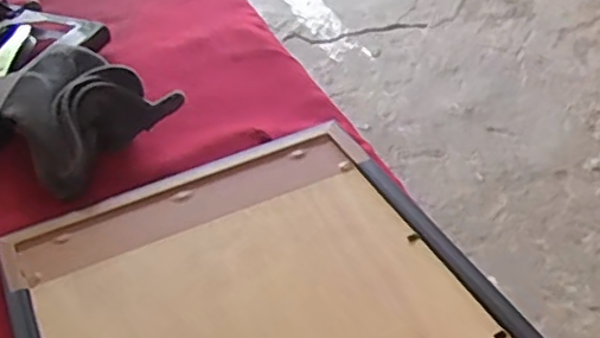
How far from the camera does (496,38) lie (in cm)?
219.4

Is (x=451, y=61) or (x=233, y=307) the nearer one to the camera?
(x=233, y=307)

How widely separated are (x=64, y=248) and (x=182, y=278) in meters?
0.078

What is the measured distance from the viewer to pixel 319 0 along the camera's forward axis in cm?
246.7

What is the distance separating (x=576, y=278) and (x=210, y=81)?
1128mm

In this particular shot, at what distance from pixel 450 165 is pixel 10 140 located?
136.9cm

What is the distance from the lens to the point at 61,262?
0.404 metres

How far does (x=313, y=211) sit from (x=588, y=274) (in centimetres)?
118.6

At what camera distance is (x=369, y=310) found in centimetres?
37.3

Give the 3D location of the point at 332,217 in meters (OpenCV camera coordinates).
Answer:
(0.020, 0.030, 0.428)

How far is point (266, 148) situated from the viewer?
18.62 inches

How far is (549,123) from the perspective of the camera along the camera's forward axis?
1836 mm

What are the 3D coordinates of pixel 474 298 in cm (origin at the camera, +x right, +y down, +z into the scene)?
(9.2, 6.8, 37.5)

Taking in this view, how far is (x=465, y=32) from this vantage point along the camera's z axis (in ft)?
7.357

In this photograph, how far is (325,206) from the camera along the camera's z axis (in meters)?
0.435

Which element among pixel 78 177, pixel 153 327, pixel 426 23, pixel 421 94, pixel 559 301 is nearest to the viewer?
pixel 153 327

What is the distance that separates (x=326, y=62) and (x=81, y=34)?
1.563 metres

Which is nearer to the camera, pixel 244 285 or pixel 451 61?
pixel 244 285

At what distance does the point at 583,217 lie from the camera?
1.576 metres

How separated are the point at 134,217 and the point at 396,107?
5.110ft

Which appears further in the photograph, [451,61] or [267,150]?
[451,61]

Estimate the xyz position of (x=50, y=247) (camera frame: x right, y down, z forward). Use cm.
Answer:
(-15.1, 4.7, 41.3)

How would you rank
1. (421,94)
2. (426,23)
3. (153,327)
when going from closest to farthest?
1. (153,327)
2. (421,94)
3. (426,23)
